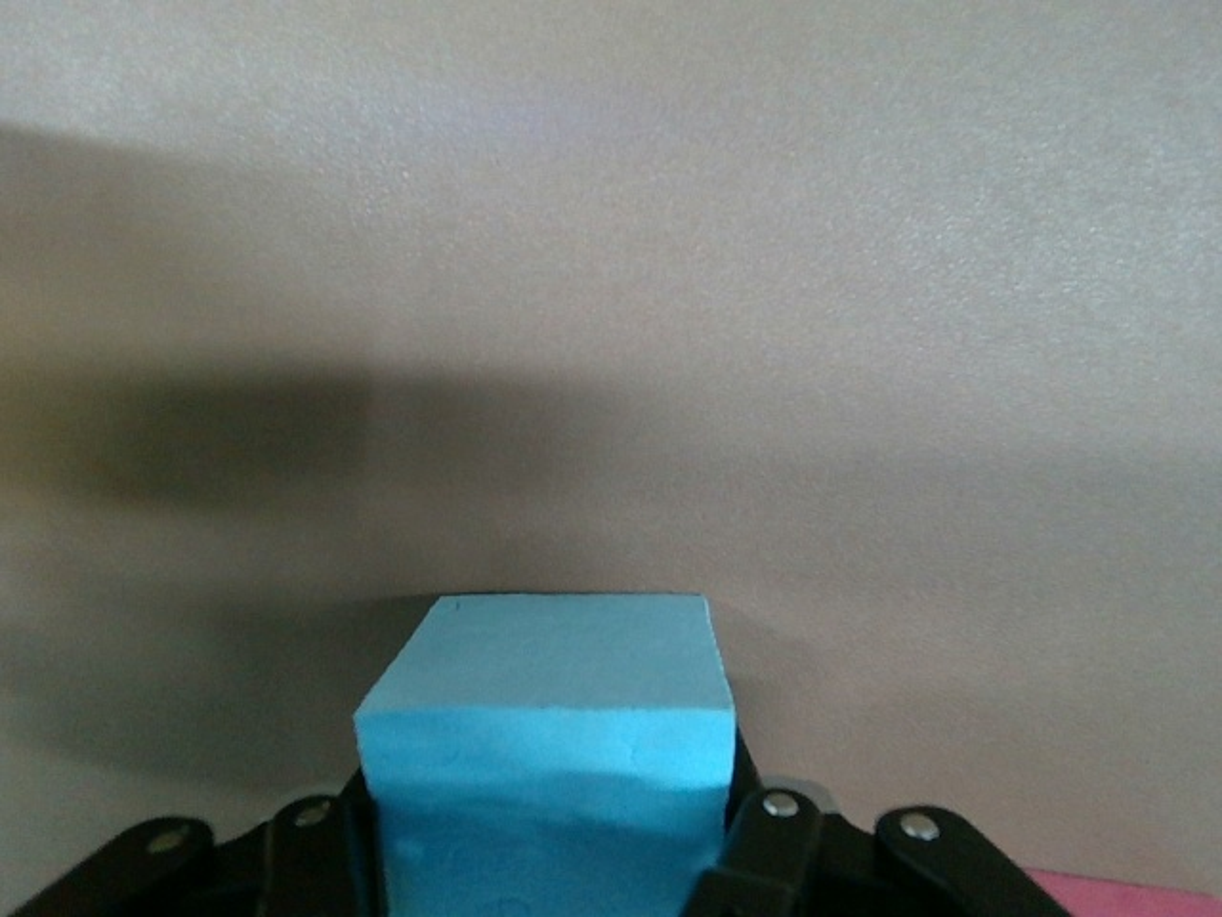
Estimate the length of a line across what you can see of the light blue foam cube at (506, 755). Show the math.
Real span ≈ 5.7 cm
Edges: (361, 755), (732, 755)
Apparent span = 732 - 361 = 371 px
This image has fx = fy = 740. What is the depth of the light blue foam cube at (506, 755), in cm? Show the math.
Depth = focal length · real span / apparent span = 740 · 5.7 / 371 = 11.4 cm
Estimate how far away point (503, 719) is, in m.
0.11
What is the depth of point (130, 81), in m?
0.16
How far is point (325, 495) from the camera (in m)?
0.17
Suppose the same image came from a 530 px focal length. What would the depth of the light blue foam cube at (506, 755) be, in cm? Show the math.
Depth = focal length · real span / apparent span = 530 · 5.7 / 371 = 8.1 cm
